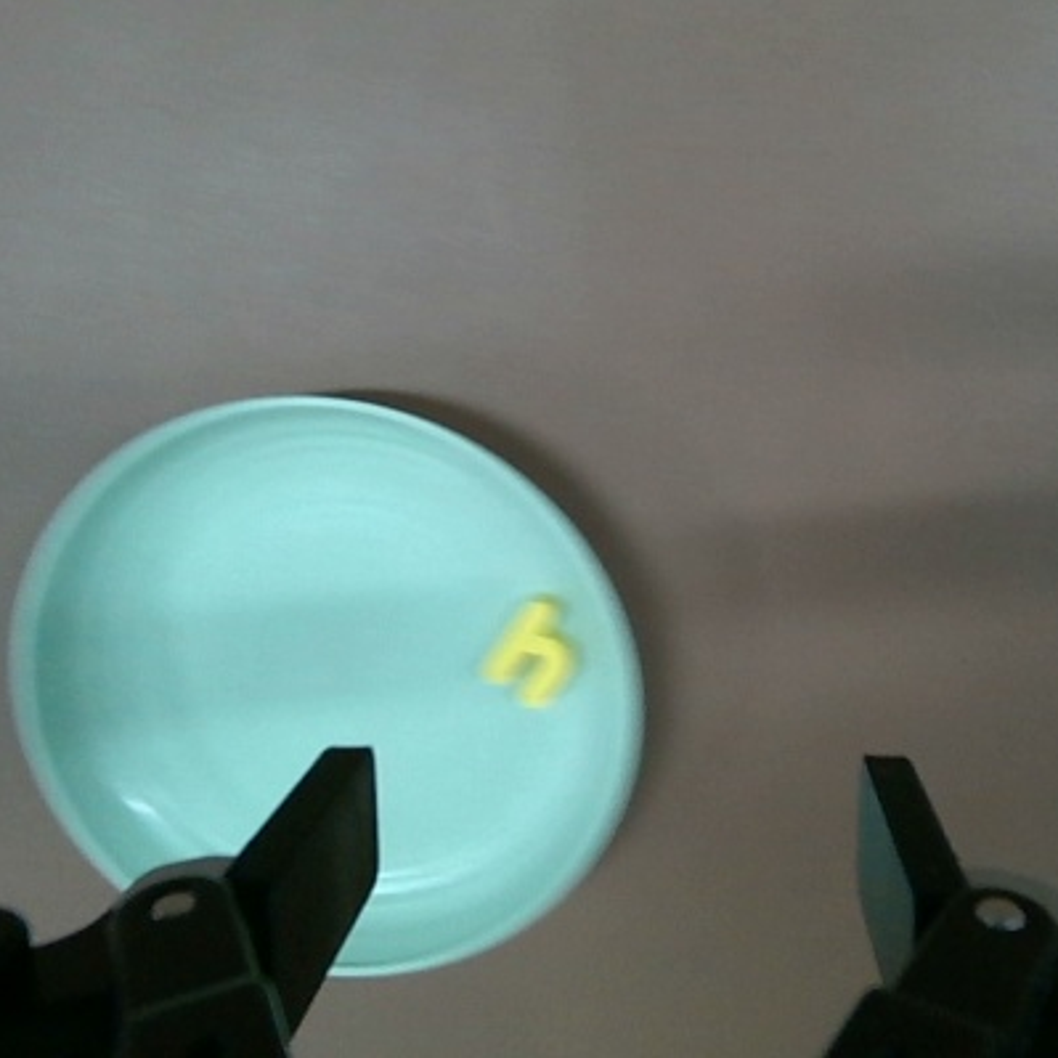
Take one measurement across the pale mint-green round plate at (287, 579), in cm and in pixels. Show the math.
True size ≈ 20.2 cm
Edges: (33, 557), (630, 795)
Size in the image = √((630 - 33)² + (795 - 557)²) = 643 px
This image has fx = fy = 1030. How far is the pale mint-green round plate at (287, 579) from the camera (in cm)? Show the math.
Depth = focal length × true size / size in the image = 1030 × 20.2 / 643 = 32.4 cm
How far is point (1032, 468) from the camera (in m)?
0.34
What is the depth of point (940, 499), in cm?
33.8
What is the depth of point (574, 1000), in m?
0.38
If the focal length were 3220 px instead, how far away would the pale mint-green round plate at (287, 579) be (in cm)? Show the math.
Depth = focal length × true size / size in the image = 3220 × 20.2 / 643 = 101.2 cm
